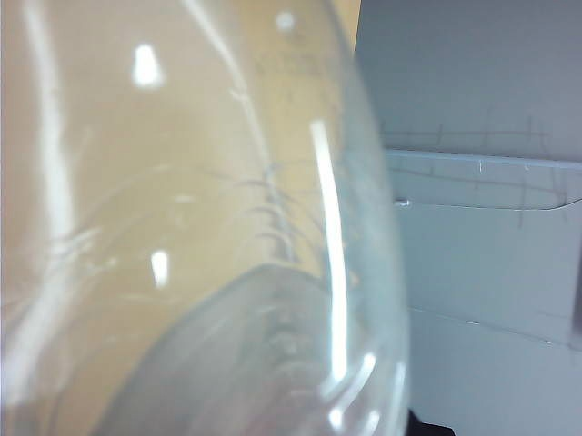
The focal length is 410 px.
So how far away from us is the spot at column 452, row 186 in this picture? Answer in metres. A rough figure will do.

about 1.6 m

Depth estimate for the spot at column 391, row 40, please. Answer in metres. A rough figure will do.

about 1.7 m

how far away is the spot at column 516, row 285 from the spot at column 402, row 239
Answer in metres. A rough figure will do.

about 0.4 m

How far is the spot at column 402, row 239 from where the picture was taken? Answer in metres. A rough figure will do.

about 1.6 m

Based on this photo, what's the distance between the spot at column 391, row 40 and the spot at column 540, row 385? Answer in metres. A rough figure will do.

about 1.4 m

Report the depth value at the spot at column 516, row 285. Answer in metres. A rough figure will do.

about 1.5 m

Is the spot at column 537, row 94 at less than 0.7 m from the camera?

no

